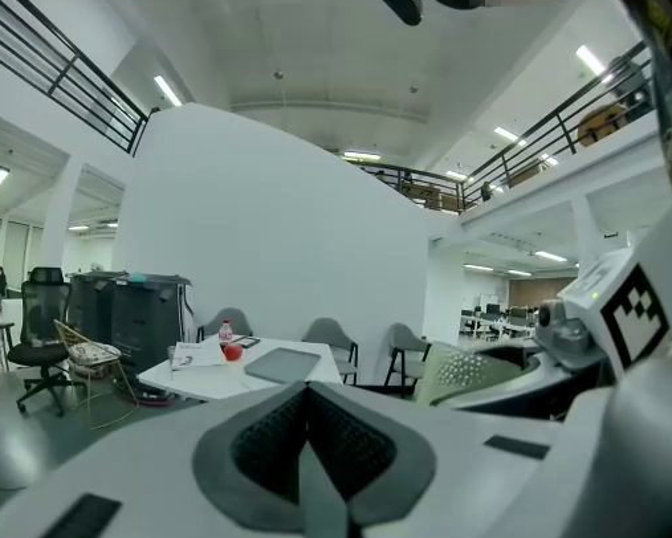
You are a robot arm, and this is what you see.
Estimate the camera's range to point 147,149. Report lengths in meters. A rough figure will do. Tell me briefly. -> Measured from the camera, point 147,149 is 1.85 meters away.
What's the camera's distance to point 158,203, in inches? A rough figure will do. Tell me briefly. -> Point 158,203 is at a depth of 71 inches.
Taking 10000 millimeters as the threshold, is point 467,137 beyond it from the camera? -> no
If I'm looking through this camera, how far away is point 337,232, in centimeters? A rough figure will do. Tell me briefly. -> Seen from the camera, point 337,232 lies at a depth of 202 centimeters.
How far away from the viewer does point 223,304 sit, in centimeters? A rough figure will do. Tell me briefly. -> Relative to the camera, point 223,304 sits at a depth of 180 centimeters.
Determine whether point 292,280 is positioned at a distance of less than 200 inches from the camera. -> yes
